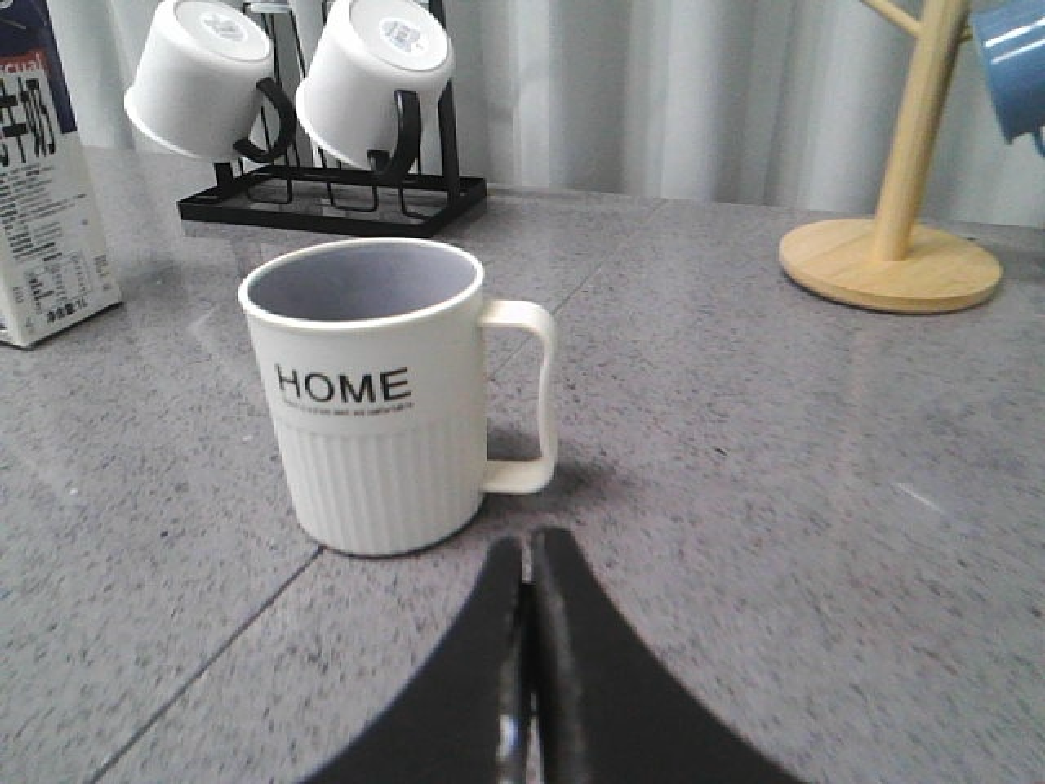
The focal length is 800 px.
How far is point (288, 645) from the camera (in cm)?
26.1
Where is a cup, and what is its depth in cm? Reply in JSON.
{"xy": [368, 327], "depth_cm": 24.0}
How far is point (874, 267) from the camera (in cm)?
49.3
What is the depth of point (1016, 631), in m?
0.257
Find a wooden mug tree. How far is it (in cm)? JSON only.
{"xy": [884, 262], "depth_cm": 50.0}
